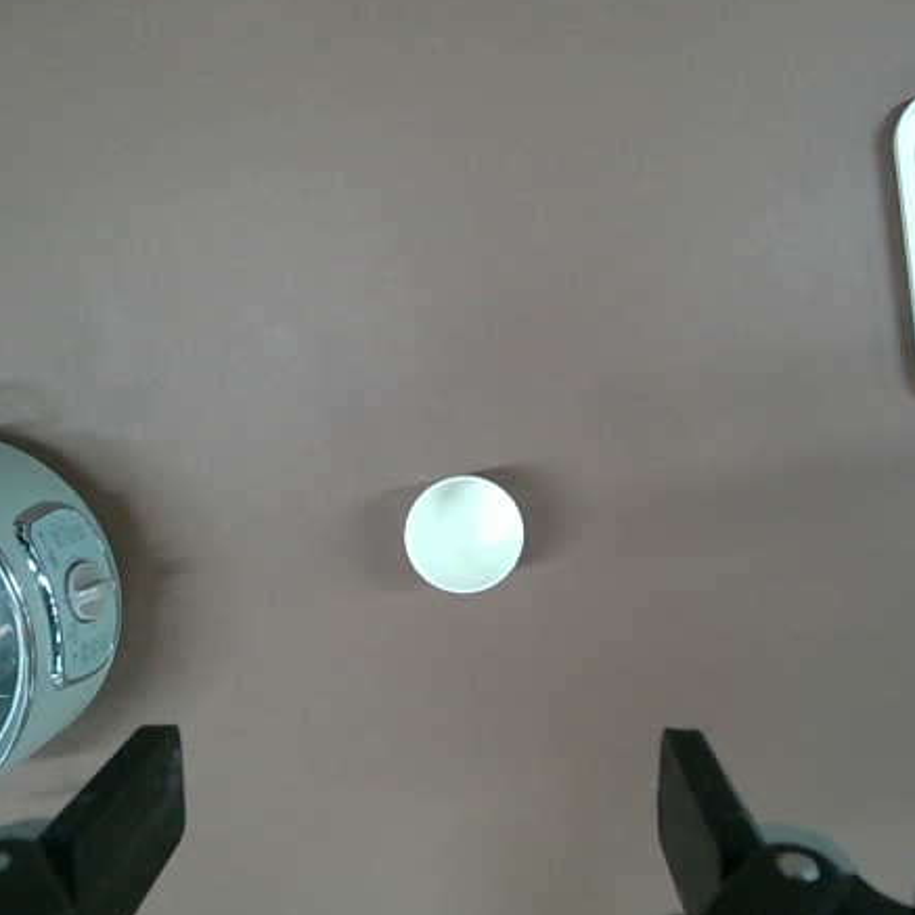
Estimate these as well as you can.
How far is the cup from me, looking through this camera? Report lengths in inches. Maybe 22.5 inches.
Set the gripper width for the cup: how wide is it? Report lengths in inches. Just about 3.1 inches.
